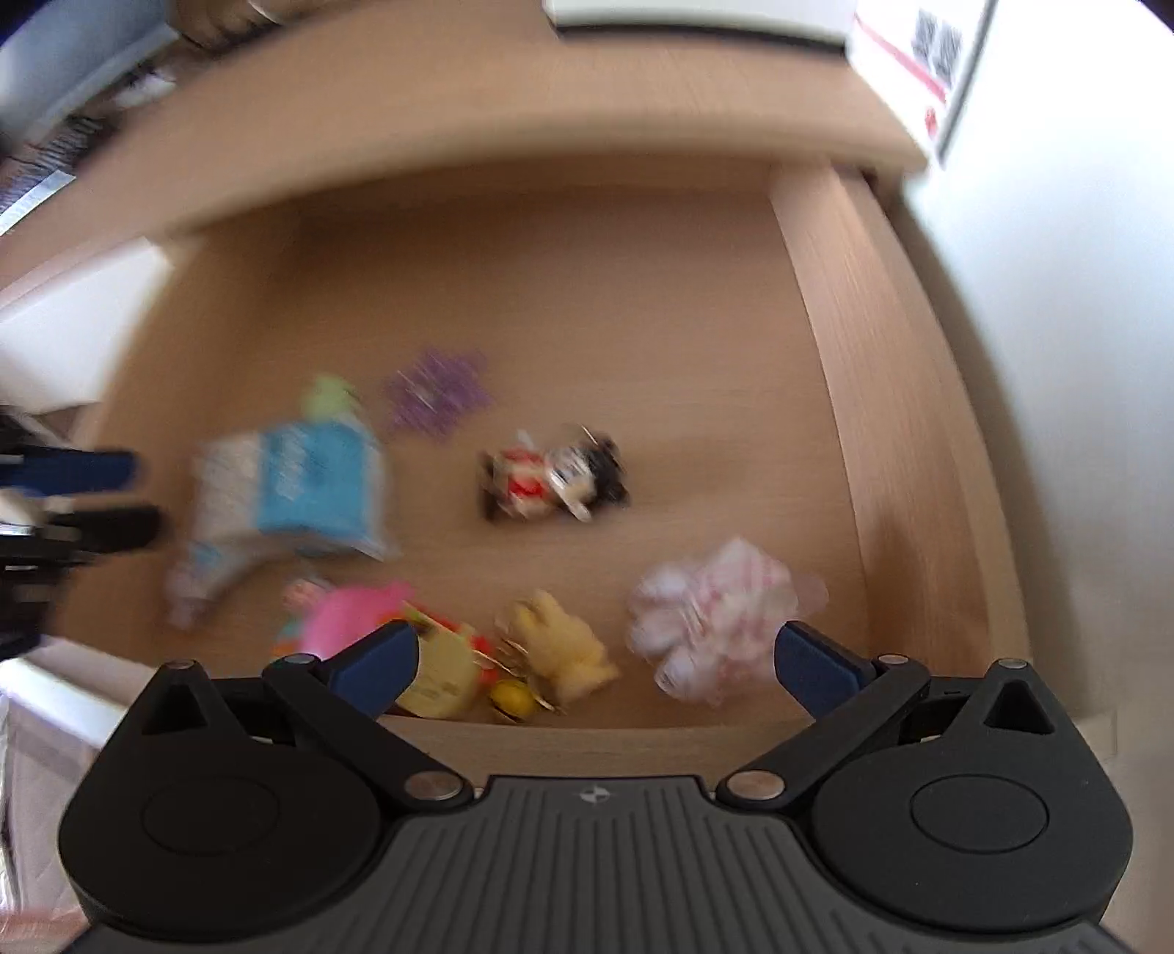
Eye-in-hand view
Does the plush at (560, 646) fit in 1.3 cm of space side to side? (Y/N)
N

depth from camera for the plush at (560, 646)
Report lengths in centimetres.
22.3 cm

